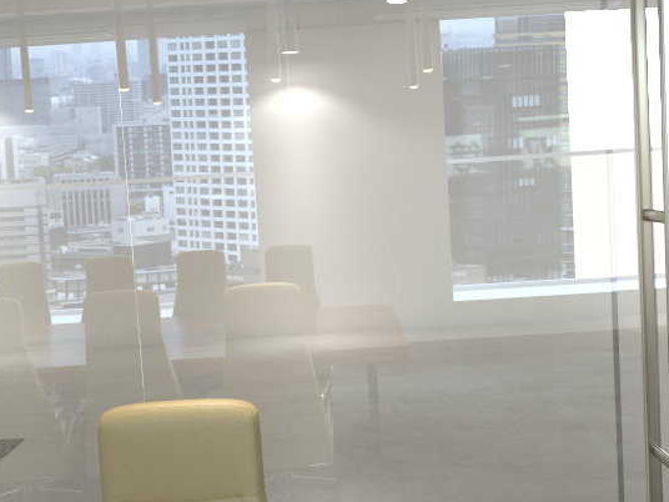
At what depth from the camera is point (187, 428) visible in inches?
115

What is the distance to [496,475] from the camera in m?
4.66

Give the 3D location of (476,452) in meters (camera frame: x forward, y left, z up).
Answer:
(4.65, -0.60, -0.85)

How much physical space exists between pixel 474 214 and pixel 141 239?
1383 millimetres

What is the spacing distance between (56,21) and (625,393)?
2819 mm

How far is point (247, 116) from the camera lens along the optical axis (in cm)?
456

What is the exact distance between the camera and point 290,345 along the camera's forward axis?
4.62 metres

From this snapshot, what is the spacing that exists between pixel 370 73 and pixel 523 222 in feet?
2.89

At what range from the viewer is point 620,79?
4576 mm

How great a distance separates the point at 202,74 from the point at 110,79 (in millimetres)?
378

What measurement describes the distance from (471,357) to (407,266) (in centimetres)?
47

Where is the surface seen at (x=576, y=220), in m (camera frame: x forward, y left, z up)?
(4.58, -1.00, 0.13)

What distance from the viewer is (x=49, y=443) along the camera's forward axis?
183 inches

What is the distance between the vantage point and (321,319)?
15.1ft

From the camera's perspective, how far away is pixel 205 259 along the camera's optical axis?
15.1 feet

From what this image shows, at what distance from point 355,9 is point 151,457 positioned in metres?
2.29

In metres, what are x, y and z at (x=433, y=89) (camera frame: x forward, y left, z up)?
(4.55, -0.41, 0.66)

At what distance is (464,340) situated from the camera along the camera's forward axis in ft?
15.1
